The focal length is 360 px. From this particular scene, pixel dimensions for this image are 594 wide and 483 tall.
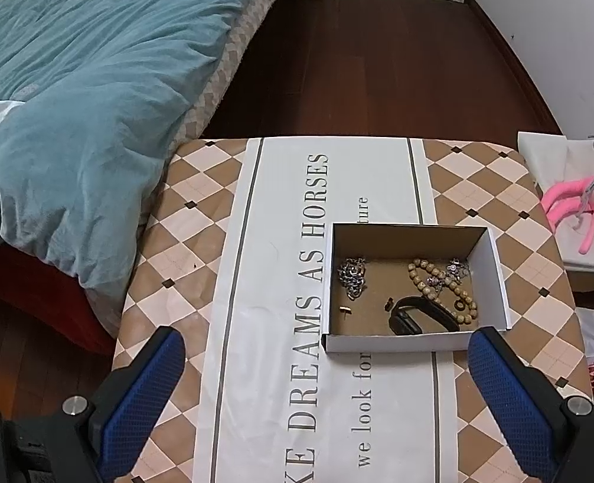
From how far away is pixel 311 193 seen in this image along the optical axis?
483mm

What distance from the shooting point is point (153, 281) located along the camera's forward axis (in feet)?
1.403

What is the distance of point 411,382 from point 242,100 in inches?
48.37

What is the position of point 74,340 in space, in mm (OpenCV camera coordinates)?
(-472, 213, 642)

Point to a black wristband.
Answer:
(422,322)

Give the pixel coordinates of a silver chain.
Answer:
(353, 276)

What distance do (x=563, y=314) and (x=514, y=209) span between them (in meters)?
0.167

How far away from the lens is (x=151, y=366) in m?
0.087

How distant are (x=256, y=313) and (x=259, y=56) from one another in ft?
4.671

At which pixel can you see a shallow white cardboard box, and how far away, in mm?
(498, 272), 326 mm

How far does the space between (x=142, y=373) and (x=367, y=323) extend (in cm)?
32.8

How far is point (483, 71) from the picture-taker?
137.7cm

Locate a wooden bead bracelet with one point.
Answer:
(442, 287)

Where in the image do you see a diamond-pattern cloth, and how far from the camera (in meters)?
(202, 237), 0.458 meters

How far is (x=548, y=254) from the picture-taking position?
1.326 ft

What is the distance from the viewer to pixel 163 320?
1.314 ft

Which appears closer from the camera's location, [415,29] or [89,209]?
[89,209]

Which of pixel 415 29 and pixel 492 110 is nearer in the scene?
pixel 492 110

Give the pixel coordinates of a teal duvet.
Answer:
(74,72)

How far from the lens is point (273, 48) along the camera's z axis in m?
1.518

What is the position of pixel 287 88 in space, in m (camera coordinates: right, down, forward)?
(-0.042, -0.595, 1.331)

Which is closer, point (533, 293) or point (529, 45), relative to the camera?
point (533, 293)

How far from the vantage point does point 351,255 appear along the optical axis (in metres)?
0.421
